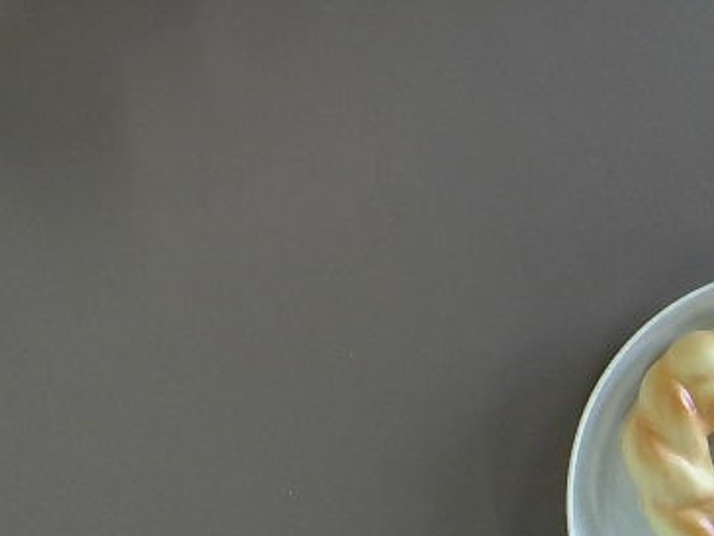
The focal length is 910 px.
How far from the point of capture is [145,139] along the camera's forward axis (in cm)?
40.8

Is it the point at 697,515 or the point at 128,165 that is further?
the point at 128,165

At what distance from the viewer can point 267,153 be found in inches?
16.14

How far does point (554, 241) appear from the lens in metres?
0.413

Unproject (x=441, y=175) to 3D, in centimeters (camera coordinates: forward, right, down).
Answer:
(41.3, 3.8, -4.2)

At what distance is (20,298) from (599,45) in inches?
11.27

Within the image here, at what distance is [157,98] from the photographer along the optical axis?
1.344ft

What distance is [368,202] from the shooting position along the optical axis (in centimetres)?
41.0

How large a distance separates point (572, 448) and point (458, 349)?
0.063m

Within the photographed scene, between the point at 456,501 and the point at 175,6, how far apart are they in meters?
0.256

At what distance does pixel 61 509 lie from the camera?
0.394 meters

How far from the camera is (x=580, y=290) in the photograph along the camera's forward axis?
41.2 centimetres

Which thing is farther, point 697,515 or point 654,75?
point 654,75

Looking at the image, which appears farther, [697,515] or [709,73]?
[709,73]

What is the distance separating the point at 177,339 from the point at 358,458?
9.5cm

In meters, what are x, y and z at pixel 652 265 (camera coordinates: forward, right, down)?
(0.414, 0.129, -0.002)

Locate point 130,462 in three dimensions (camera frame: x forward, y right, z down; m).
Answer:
(0.397, -0.099, 0.085)

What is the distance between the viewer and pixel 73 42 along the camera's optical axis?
410mm

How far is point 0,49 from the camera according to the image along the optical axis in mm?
408

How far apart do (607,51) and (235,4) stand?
0.563 feet

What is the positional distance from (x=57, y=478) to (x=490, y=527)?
18.8cm
